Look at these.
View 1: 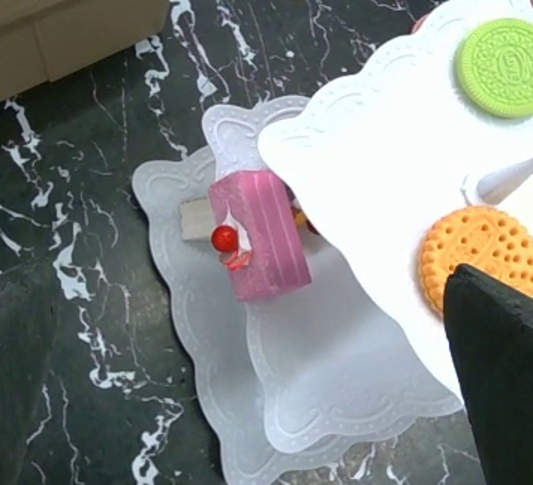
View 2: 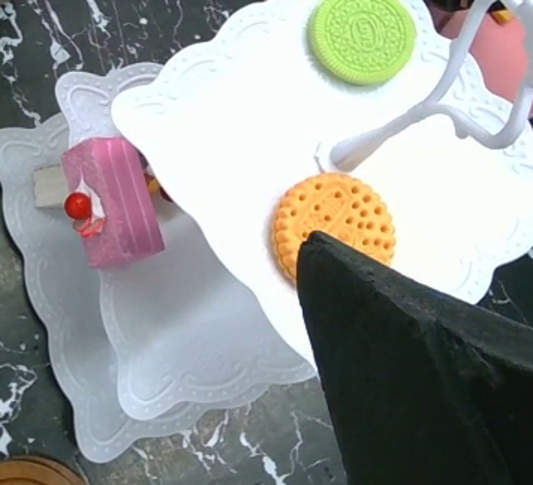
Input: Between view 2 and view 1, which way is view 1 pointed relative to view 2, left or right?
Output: left
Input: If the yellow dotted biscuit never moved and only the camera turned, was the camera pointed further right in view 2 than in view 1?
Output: yes
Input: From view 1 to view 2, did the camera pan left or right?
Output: right
